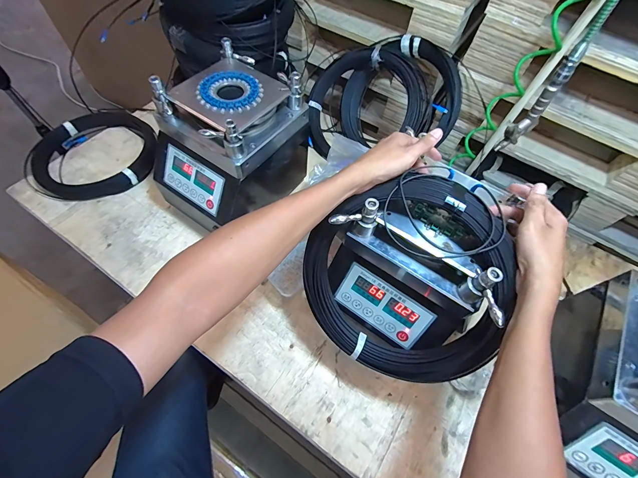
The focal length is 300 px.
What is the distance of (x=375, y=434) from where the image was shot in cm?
52.7

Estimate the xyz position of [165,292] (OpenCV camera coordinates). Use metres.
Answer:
(-0.134, 0.047, 0.259)

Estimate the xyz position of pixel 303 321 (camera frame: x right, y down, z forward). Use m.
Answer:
(-0.032, 0.173, 0.620)

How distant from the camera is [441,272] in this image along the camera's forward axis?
0.443 meters

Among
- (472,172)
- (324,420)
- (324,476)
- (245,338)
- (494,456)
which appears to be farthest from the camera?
(324,476)

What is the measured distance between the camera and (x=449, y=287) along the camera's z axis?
1.394 feet

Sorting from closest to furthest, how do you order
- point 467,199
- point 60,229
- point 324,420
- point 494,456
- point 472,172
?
point 494,456
point 467,199
point 324,420
point 60,229
point 472,172

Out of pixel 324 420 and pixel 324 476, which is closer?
pixel 324 420

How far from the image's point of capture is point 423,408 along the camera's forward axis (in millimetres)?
554

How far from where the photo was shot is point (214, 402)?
108.1 cm

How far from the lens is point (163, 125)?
0.578 metres

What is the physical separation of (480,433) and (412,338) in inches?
7.77

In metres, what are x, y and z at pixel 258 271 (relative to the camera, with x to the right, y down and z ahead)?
(-0.065, 0.035, 0.322)

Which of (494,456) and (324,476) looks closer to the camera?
(494,456)

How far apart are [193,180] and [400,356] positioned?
509mm

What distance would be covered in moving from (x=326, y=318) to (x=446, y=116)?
581 mm

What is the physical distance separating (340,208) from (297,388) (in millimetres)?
353

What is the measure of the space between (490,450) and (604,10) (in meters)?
0.570

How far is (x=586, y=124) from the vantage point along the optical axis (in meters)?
0.685

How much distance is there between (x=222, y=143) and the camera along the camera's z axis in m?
0.518

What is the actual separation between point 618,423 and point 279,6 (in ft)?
3.461

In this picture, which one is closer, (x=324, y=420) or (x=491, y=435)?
(x=491, y=435)

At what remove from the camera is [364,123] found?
1036mm
